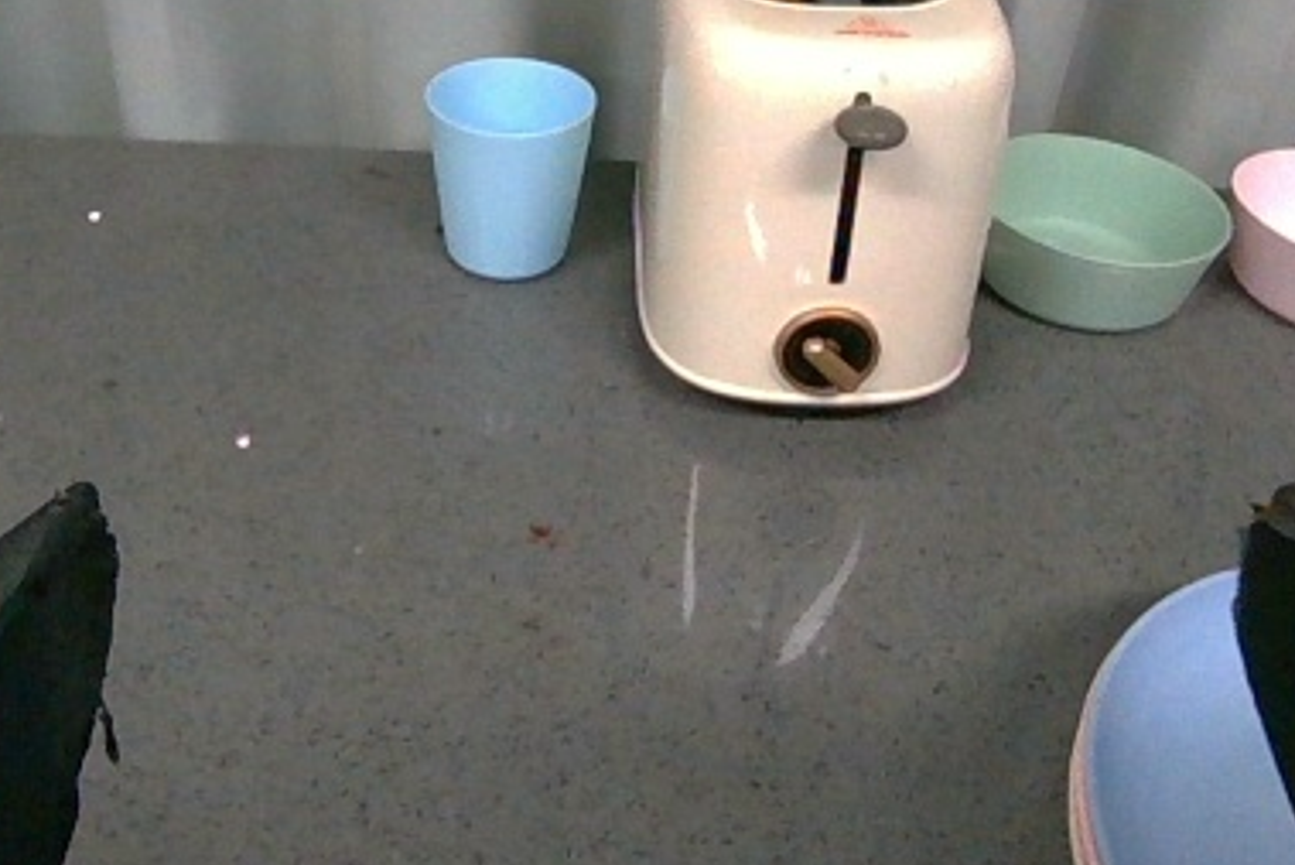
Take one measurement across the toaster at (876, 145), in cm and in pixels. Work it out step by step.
Real size ≈ 13.2 cm
Endpoints: (650, 124), (1000, 157)
Size in the image = √((1000 - 650)² + (157 - 124)²) = 352 px
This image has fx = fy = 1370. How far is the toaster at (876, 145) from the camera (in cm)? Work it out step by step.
Distance from the camera = focal length · real size / size in the image = 1370 · 13.2 / 352 = 51.4 cm
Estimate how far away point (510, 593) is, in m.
0.476
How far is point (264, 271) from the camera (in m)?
0.647
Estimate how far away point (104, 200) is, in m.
0.698
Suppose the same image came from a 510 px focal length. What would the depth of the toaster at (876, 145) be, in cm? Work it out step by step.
Distance from the camera = focal length · real size / size in the image = 510 · 13.2 / 352 = 19.1 cm
